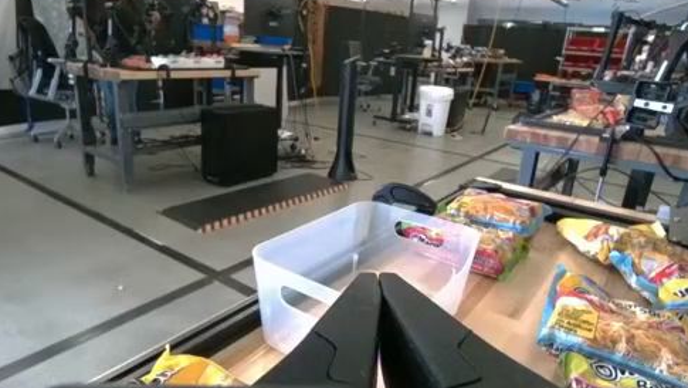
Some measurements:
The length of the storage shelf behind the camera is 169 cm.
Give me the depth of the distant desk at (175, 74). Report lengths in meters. 3.21 m
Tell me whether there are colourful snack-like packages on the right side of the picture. Yes, there are.
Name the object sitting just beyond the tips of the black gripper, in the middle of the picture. It is a translucent white plastic bin with handle holes.
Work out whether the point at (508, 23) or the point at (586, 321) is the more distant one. The point at (508, 23)
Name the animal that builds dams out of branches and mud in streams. The beaver builds dams out of branches and mud.
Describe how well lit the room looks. The room looks brightly and fairly evenly lit.
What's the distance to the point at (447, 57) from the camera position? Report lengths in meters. 5.49 m
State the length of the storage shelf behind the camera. The storage shelf behind the camera is 169 cm long.
